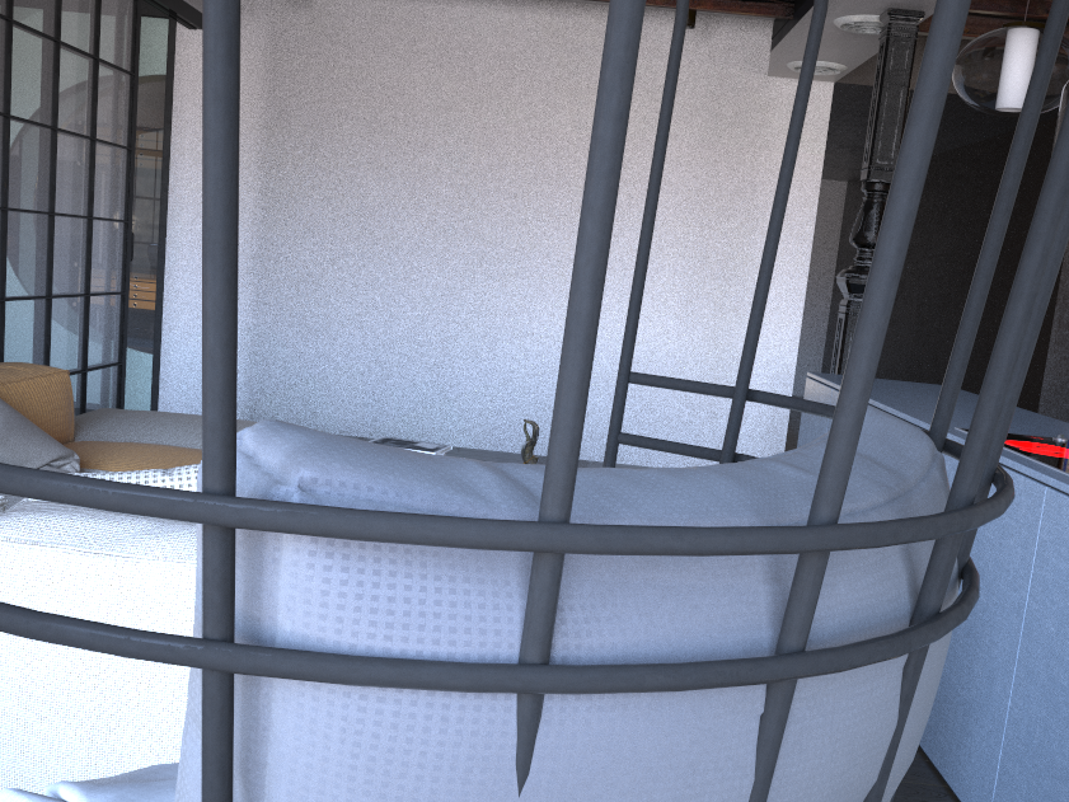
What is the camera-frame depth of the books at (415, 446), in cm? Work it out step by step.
Edges: (371, 440), (449, 451)
Actual size parallel to the image plane: about 27.9 cm
Size in pixels = sqrt((449 - 371)^2 + (451 - 440)^2) = 79 px
Focal length: about 1130 px
Distance = focal length * actual size / size in pixels = 1130 * 27.9 / 79 = 399.1 cm
